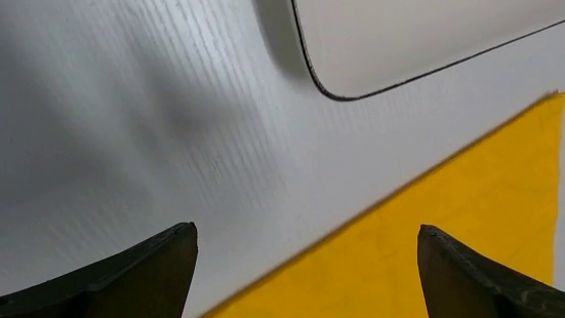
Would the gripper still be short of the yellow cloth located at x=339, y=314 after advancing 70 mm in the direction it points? no
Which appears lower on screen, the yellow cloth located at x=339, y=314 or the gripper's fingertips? the yellow cloth located at x=339, y=314
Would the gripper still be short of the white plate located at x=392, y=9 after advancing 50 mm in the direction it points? yes
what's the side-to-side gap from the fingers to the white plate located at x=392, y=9 right: 41 mm
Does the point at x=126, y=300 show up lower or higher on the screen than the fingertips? lower
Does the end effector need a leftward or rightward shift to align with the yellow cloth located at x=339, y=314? right
